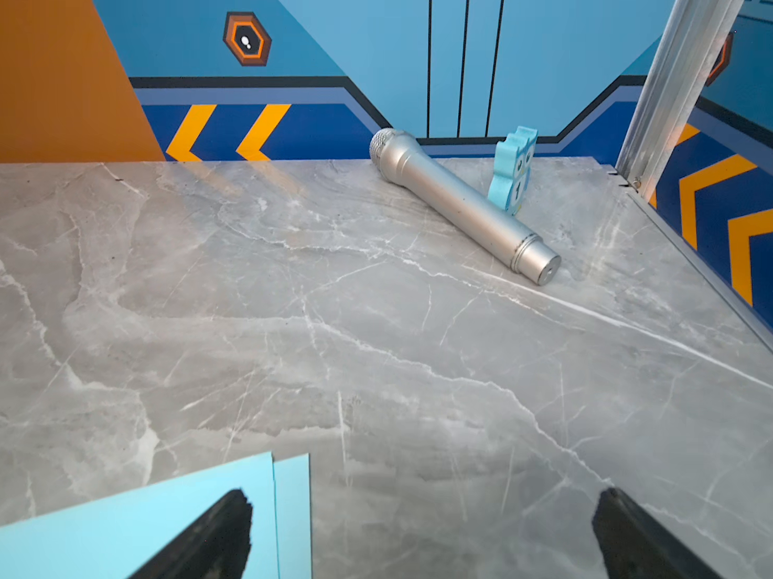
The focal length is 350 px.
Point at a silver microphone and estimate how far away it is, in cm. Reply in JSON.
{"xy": [401, 160], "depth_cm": 34.6}
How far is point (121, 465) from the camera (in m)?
0.177
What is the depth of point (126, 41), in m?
0.358
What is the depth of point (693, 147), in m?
0.388
